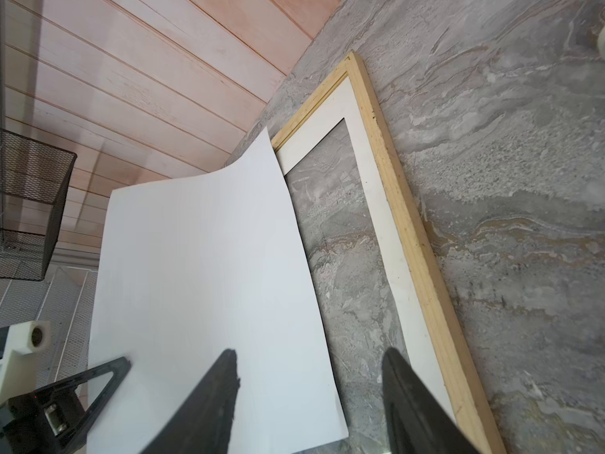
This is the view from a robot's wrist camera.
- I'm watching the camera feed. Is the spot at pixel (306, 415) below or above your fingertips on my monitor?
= below
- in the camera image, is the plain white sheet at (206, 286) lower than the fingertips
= no
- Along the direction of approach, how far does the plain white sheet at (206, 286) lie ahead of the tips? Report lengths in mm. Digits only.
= 217
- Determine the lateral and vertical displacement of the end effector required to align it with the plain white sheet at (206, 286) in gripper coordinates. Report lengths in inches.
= left by 5.3 / down by 6.2
